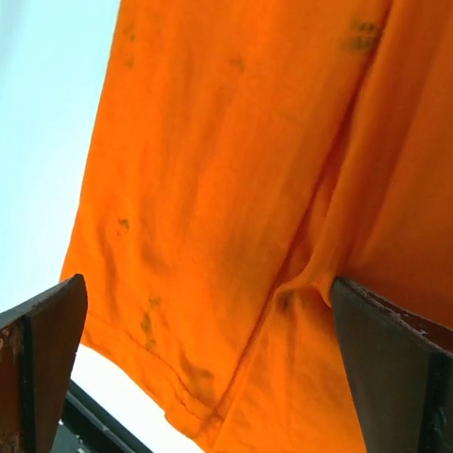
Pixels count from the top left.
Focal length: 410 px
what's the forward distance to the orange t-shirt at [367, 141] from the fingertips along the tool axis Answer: 22 millimeters
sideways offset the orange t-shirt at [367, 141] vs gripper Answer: Right 50 millimeters
